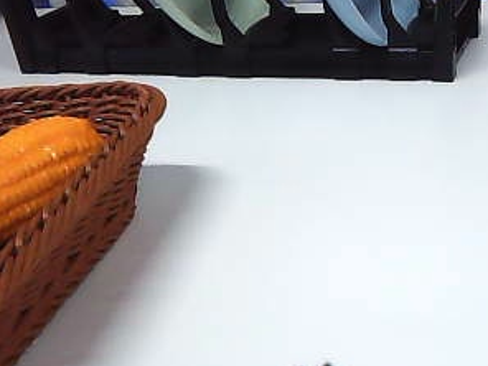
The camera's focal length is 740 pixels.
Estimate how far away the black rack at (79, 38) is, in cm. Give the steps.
True span ≈ 40.2 cm
Edge pixels: (9, 31), (480, 8)
Apparent span = √((480 − 9)² + (31 − 8)²) = 472 px
Distance from the camera = focal length × true span ÷ apparent span = 740 × 40.2 ÷ 472 = 63.0 cm
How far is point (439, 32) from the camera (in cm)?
53.1
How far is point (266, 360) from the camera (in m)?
0.299
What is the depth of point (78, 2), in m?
0.660
